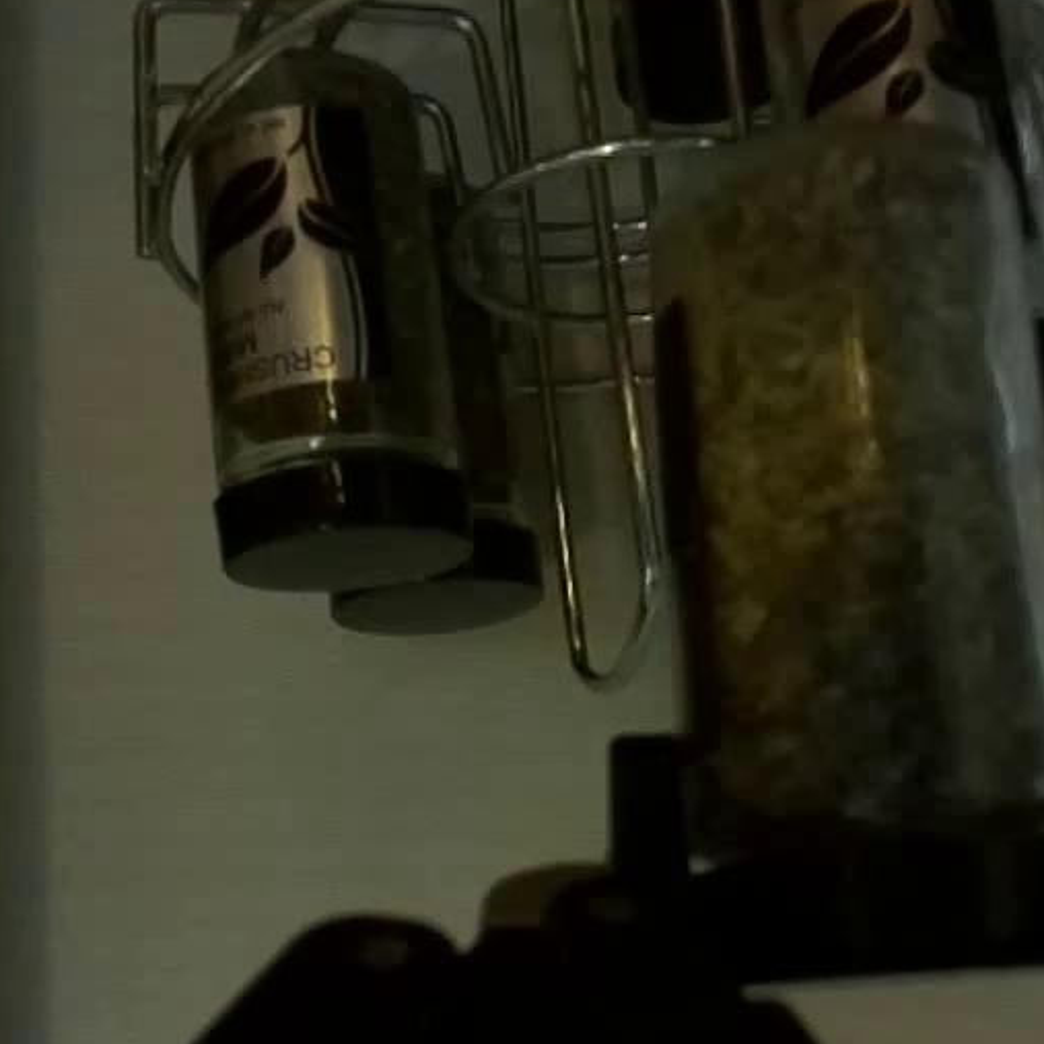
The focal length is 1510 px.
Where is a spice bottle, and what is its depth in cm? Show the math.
Location: (344, 497)
Edges: (206, 334), (441, 306)
Span in the image = √((441 - 206)² + (334 - 306)²) = 237 px
Real span ≈ 4.1 cm
Distance from the camera = focal length × real span / span in the image = 1510 × 4.1 / 237 = 26.1 cm
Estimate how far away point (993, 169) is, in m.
0.163
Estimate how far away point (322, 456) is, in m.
0.253
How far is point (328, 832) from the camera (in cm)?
34.7
